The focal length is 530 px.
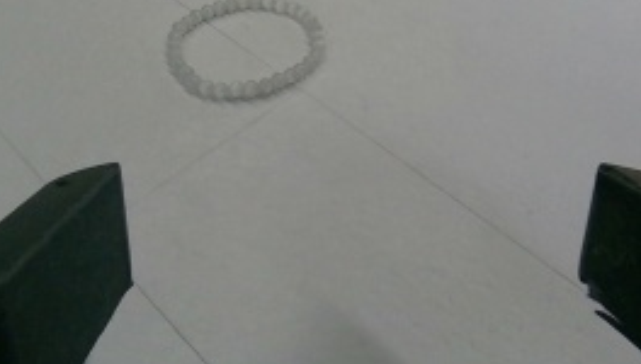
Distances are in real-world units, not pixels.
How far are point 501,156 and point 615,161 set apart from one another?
4.4 centimetres

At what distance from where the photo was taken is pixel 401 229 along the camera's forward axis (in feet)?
0.558

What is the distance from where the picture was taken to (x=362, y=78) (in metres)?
0.210

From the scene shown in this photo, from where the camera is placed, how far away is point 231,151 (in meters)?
0.181

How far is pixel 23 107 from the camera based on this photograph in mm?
184

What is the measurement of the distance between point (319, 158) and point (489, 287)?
0.068 m

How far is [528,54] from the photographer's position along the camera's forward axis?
22.9 centimetres

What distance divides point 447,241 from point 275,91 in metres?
0.085

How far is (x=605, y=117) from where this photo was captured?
8.29 inches

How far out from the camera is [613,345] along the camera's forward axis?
0.507 ft

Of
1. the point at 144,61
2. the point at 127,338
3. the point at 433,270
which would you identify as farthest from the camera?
the point at 144,61

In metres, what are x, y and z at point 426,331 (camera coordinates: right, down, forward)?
(0.030, 0.042, 0.151)

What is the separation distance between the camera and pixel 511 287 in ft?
0.532

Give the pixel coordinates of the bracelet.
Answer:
(244,93)

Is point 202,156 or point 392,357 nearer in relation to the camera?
point 392,357

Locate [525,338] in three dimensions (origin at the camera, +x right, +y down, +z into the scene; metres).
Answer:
(0.058, 0.044, 0.153)

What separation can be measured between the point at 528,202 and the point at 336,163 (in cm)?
6.6

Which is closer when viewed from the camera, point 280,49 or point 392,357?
point 392,357
